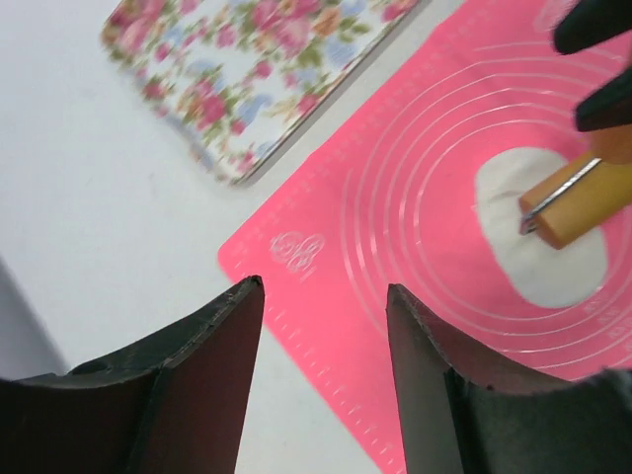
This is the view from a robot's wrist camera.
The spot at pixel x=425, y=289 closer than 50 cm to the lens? yes
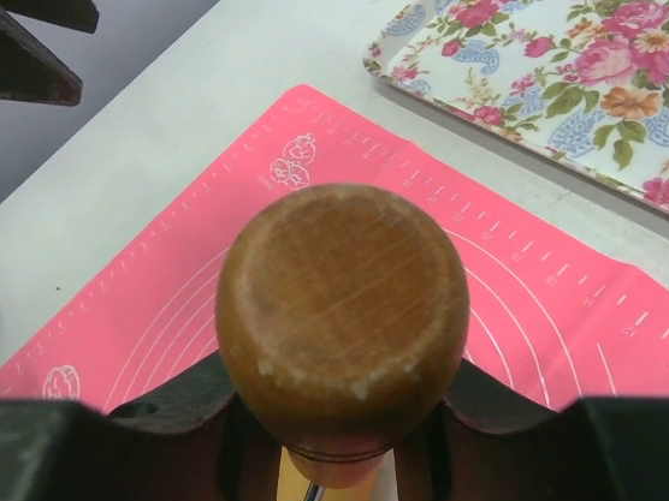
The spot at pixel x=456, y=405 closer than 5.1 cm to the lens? no
